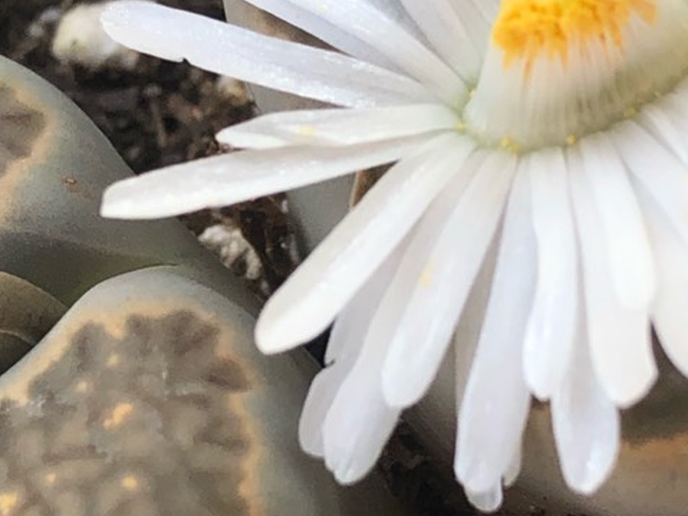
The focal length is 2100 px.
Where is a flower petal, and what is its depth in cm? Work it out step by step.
Location: (491, 360)
Edges: (480, 492), (523, 167)
Size in the image = √((523 − 480)² + (492 − 167)²) = 328 px
Physical size ≈ 1.3 cm
Depth = focal length × physical size ÷ size in the image = 2100 × 1.3 ÷ 328 = 8.3 cm
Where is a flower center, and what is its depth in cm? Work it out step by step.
Location: (583, 52)
Edges: (463, 115), (687, 3)
Size in the image = √((687 − 463)² + (115 − 3)²) = 250 px
Physical size ≈ 1.1 cm
Depth = focal length × physical size ÷ size in the image = 2100 × 1.1 ÷ 250 = 9.2 cm
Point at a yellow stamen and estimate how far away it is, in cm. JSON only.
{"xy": [576, 7], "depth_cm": 8.7}
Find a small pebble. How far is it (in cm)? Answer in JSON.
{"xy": [89, 42], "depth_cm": 15.2}
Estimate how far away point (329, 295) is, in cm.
8.5
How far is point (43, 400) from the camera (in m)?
0.100
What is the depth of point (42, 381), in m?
0.101
